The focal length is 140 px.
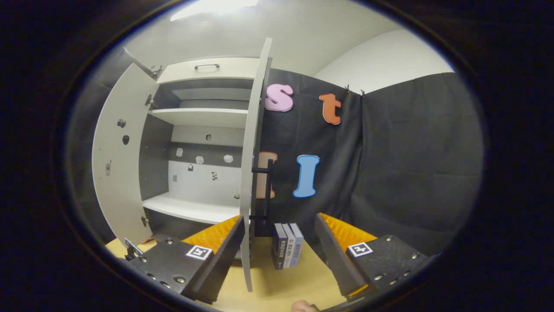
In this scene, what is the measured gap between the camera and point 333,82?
1397 mm

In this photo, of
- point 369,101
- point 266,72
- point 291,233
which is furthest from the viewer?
point 369,101

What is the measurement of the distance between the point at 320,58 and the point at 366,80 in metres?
0.973

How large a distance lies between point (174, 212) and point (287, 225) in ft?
1.728

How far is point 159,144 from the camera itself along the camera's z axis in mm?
517

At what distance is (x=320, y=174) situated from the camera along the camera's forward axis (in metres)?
0.856

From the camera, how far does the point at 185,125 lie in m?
0.651

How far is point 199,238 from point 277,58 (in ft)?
7.534

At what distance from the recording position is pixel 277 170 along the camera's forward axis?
0.816 m

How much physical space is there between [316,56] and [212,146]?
194.4cm

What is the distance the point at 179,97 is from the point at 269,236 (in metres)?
1.159

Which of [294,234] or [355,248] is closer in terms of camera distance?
[355,248]

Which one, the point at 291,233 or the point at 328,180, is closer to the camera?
the point at 291,233

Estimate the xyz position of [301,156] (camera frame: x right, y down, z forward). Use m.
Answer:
(0.147, -0.022, 0.830)

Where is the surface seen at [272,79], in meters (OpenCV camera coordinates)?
(-0.034, -0.618, 0.804)

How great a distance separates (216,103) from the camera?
0.667 m

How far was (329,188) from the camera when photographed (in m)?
0.845

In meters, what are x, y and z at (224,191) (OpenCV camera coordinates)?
(-0.288, 0.199, 0.702)

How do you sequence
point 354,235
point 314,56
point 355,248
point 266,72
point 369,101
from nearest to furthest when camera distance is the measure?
point 355,248
point 354,235
point 266,72
point 369,101
point 314,56

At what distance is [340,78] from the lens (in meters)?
1.284

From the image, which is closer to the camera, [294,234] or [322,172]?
[294,234]

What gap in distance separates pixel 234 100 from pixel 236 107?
1.91 inches

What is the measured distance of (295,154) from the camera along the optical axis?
2.709 feet
